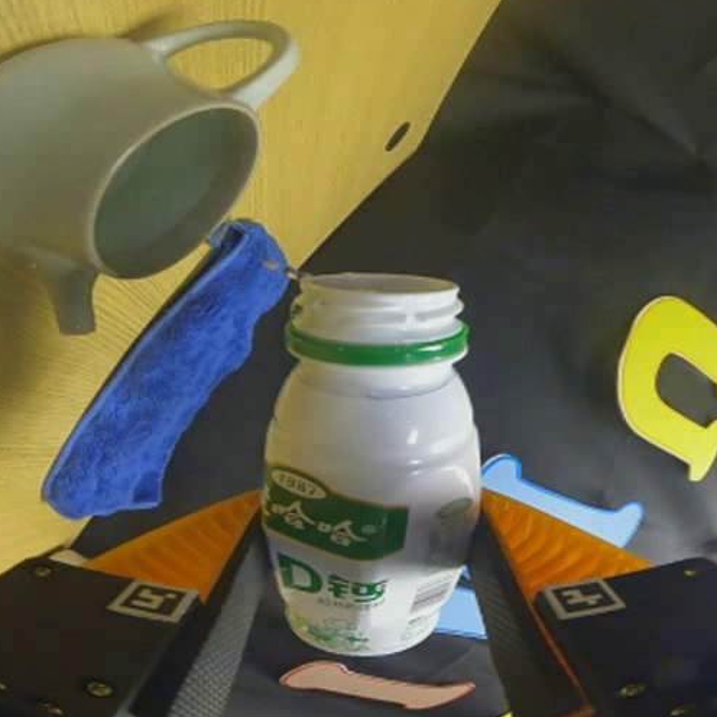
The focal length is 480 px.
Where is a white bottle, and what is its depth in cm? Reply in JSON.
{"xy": [372, 437], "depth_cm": 9.9}
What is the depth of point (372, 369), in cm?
9.7
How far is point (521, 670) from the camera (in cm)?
7.0
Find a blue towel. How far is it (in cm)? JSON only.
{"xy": [192, 347], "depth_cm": 33.5}
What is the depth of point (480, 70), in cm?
75.9
